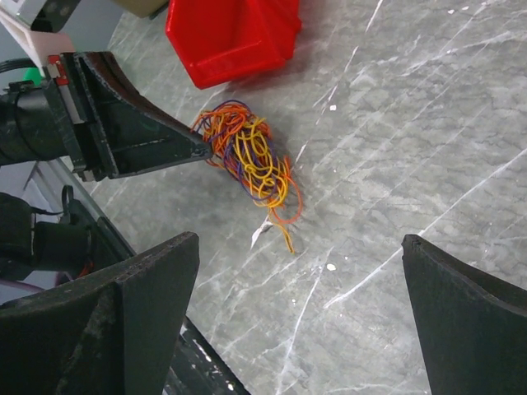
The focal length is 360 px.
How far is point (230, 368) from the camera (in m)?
0.33
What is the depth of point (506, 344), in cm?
6.9
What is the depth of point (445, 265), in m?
0.10
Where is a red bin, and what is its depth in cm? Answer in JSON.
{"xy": [232, 36], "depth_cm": 42.7}
